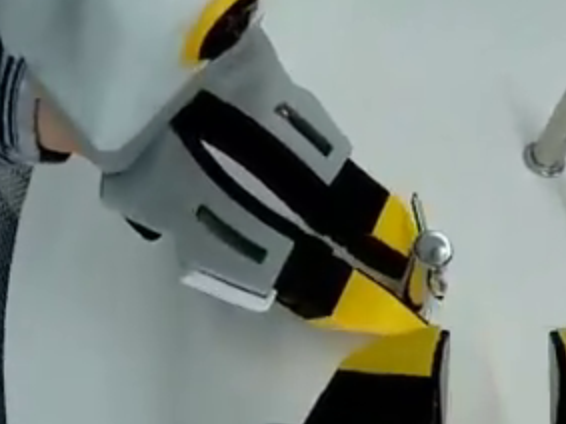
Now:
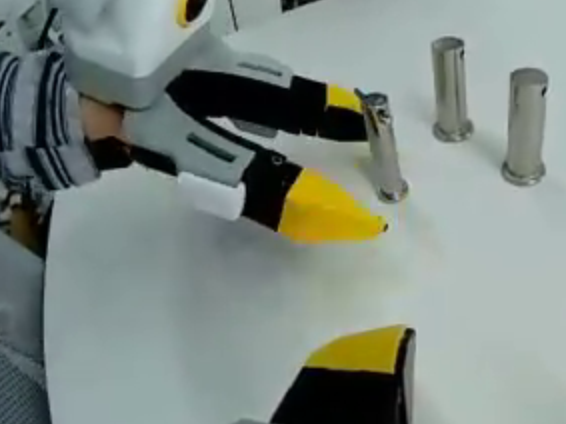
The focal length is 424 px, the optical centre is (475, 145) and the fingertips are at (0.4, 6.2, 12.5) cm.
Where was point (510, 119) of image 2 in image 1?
out of view
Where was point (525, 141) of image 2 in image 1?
out of view
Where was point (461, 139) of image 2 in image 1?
[548, 175]
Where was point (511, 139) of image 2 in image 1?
out of view
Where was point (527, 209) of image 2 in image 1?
out of view
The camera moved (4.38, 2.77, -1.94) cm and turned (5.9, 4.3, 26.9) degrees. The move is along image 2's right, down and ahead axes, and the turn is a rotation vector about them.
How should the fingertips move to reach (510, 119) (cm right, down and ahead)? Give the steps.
Same point in image 1: out of view, so can't triangulate
Depth: about 22.6 cm
Right of the camera = (x - centre x) * depth / focal length = (510 - 475) * 22.6 / 424 = 1.9 cm
Down from the camera = (y - centre y) * depth / focal length = (119 - 145) * 22.6 / 424 = -1.4 cm
From the fingertips = (right, down, depth) - fingertips = (1.9, -1.4, 22.6) - (0.4, 6.2, 12.5) = (1.5, -7.6, 10.1) cm
Between the fingers? no
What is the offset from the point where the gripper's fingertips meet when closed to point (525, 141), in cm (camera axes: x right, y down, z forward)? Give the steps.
Same point in image 1: out of view, so can't triangulate
Depth: about 22.6 cm
Right of the camera = (x - centre x) * depth / focal length = (525 - 475) * 22.6 / 424 = 2.7 cm
Down from the camera = (y - centre y) * depth / focal length = (141 - 145) * 22.6 / 424 = -0.2 cm
From the fingertips = (right, down, depth) - fingertips = (2.7, -0.2, 22.6) - (0.4, 6.2, 12.5) = (2.3, -6.4, 10.1) cm
Between the fingers? no
